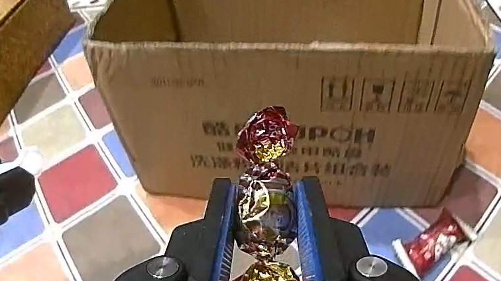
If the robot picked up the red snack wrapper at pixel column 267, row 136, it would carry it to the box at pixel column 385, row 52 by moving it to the right in the frame.
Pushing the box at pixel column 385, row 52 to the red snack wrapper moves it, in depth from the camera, closer
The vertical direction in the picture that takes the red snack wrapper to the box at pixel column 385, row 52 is up.
